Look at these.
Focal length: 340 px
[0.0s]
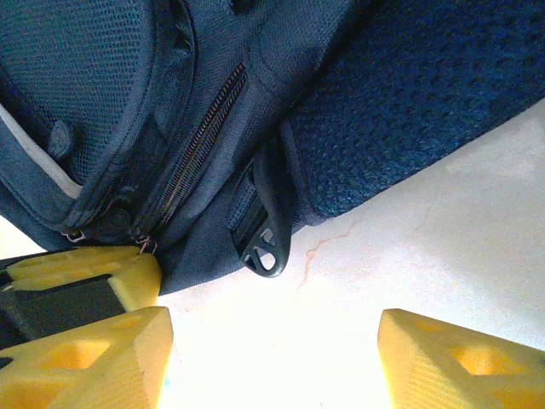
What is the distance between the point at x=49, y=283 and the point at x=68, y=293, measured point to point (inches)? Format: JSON {"value_in": 0.6}
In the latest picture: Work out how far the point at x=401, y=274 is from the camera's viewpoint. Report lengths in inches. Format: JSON {"value_in": 4.6}
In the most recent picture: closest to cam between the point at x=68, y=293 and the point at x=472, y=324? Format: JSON {"value": "point at x=472, y=324"}
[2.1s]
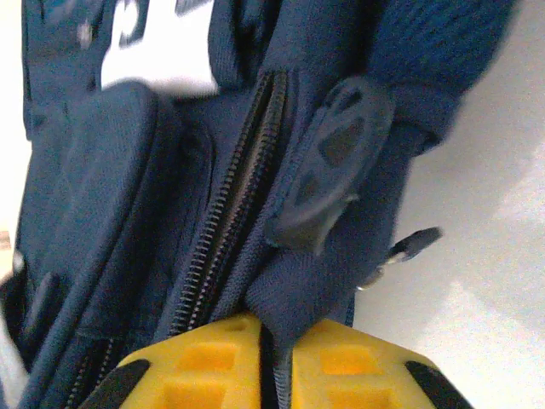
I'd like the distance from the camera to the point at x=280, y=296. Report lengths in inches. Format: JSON {"value_in": 2.9}
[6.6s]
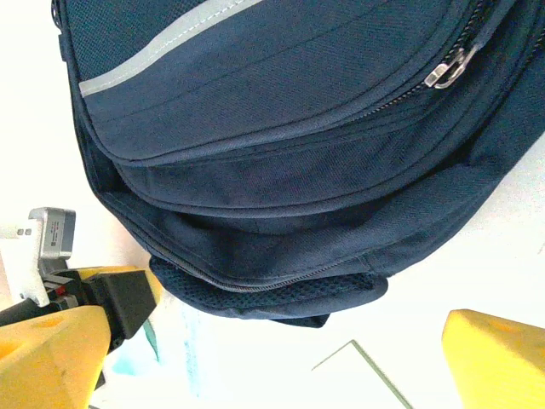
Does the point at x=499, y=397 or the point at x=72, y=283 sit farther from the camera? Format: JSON {"value": "point at x=72, y=283"}
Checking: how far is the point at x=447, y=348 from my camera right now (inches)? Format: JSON {"value_in": 3.7}
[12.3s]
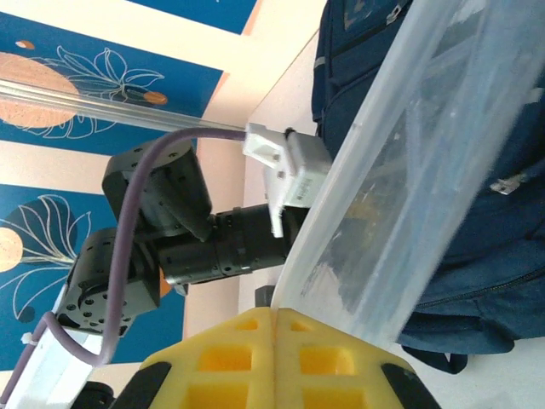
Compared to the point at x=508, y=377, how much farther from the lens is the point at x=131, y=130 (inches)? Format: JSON {"value_in": 26.7}
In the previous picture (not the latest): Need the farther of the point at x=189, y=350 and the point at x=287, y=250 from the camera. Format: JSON {"value": "point at x=189, y=350"}
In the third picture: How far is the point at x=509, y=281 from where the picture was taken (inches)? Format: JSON {"value_in": 6.8}
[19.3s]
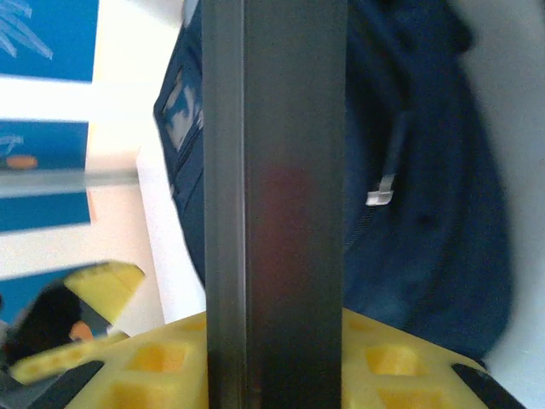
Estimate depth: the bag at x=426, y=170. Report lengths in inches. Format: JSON {"value_in": 8.0}
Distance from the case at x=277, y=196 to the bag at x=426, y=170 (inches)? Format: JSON {"value_in": 6.9}
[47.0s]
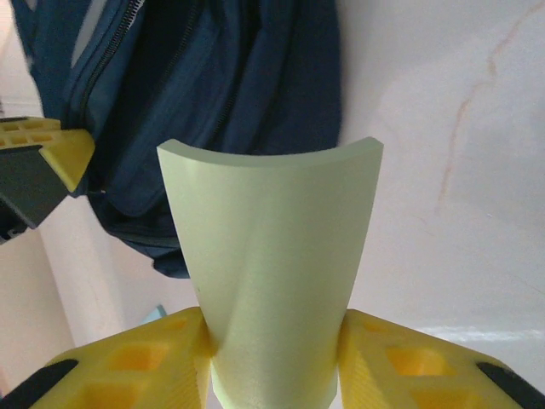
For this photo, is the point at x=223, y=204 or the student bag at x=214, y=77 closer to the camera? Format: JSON {"value": "point at x=223, y=204"}
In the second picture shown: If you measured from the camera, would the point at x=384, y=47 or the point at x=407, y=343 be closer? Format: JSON {"value": "point at x=384, y=47"}
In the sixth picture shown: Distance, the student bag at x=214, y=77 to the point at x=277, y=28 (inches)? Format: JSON {"value_in": 1.6}
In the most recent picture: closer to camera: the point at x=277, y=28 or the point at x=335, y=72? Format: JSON {"value": "point at x=277, y=28"}
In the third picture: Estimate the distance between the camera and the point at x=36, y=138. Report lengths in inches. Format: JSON {"value_in": 18.1}
